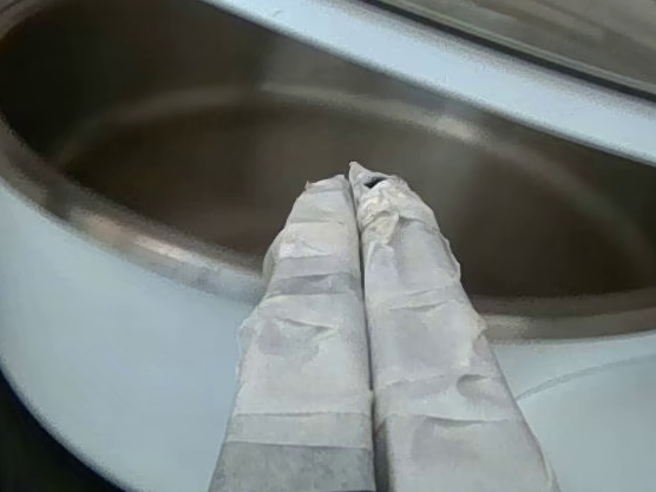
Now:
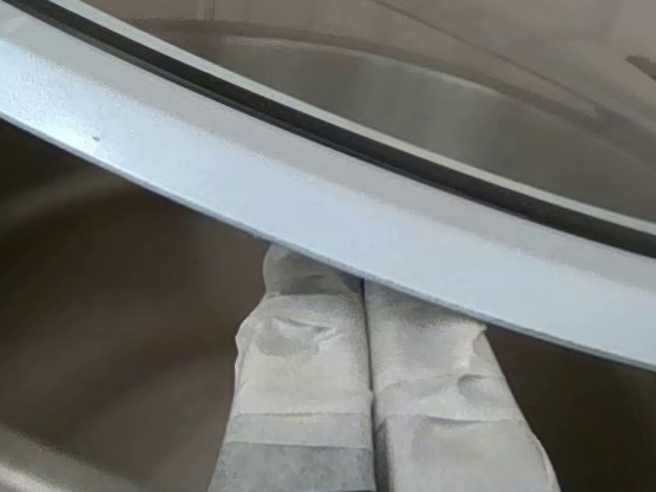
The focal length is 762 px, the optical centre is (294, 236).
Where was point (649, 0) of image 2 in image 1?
out of view
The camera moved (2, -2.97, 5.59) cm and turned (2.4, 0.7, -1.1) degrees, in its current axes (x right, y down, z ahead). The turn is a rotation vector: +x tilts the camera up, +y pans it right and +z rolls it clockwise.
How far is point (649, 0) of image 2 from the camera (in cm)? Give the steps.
Match in image 1: out of view, so can't triangulate
Depth by eye: about 38.6 cm
